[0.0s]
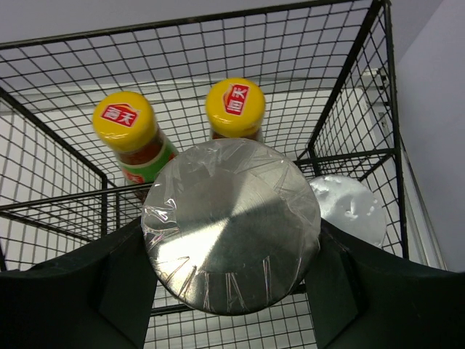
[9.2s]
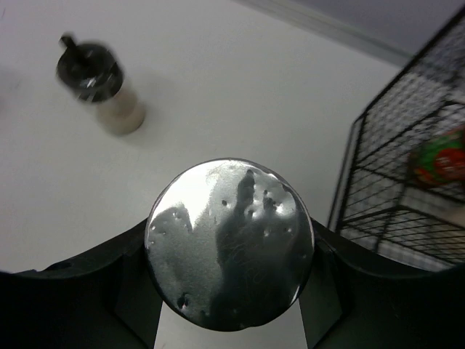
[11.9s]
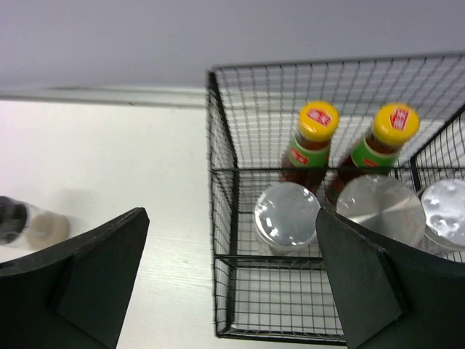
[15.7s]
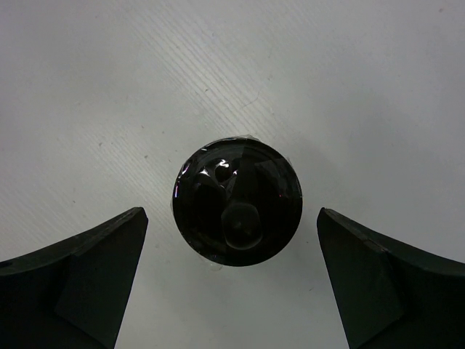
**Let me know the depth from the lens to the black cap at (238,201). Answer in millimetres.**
123

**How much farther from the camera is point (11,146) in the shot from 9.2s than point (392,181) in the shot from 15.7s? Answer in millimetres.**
124

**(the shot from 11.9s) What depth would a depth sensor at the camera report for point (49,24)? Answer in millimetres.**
438

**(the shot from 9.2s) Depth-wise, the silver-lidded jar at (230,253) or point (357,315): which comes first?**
point (357,315)

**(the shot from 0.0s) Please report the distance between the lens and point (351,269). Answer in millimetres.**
81

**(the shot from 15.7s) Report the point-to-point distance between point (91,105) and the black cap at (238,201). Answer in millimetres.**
172

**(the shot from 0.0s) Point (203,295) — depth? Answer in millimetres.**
94

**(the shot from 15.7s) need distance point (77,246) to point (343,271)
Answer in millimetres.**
98

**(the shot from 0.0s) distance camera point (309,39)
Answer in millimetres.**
385

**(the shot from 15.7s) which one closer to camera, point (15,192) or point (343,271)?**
point (343,271)

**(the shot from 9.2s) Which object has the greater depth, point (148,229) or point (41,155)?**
point (41,155)

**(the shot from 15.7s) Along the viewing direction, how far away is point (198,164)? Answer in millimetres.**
126

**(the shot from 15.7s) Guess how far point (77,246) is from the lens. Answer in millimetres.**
93

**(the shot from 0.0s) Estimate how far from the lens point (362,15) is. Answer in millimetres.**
353

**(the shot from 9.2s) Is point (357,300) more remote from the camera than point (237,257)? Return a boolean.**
false

